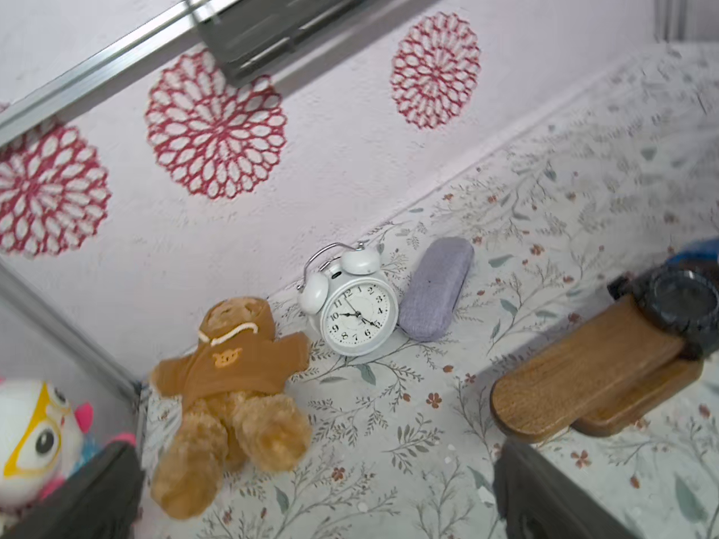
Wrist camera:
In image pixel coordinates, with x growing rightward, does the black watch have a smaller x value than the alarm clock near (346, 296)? no
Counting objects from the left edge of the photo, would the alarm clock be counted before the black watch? yes
